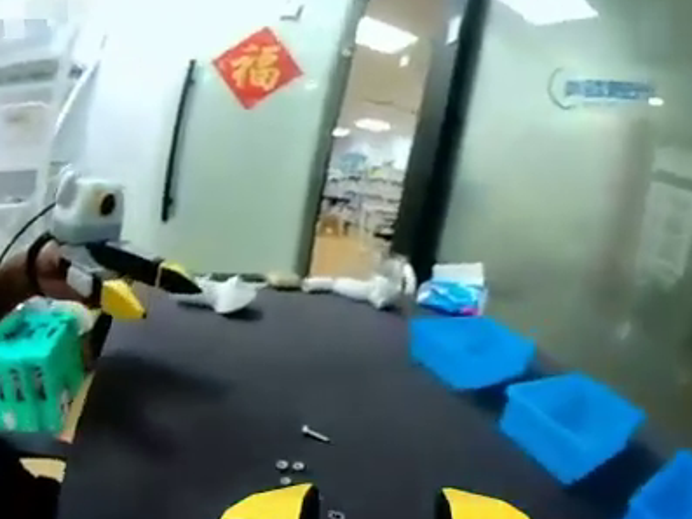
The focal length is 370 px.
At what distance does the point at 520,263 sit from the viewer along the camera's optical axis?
0.69 metres

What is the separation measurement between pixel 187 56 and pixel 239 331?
1.61 meters

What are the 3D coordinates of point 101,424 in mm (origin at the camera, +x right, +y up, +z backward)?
(-217, -130, -246)

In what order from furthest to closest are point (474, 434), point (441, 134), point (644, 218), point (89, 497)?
point (441, 134)
point (644, 218)
point (474, 434)
point (89, 497)

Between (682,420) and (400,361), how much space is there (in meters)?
0.45

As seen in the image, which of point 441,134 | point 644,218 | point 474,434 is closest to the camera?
point 474,434

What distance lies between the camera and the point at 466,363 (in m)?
0.41

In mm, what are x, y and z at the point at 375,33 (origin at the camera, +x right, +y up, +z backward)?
(116, 1131, -1585)

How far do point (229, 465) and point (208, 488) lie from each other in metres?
0.03

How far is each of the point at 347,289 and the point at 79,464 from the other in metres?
0.58

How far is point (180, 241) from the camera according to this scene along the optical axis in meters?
1.70

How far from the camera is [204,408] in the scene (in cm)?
30.7

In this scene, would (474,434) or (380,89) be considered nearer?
(474,434)

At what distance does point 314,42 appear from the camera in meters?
1.63

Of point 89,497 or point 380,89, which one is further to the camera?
point 380,89

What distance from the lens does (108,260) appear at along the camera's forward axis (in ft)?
1.06

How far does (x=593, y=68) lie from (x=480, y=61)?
1.180 feet

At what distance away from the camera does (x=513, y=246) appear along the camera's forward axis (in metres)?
0.72

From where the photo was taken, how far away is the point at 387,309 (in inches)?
27.47

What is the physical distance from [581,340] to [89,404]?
0.71 m

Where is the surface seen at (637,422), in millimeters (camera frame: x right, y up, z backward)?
(331, -174, -293)

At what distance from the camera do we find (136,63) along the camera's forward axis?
1.41 metres

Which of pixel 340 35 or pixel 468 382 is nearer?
pixel 468 382
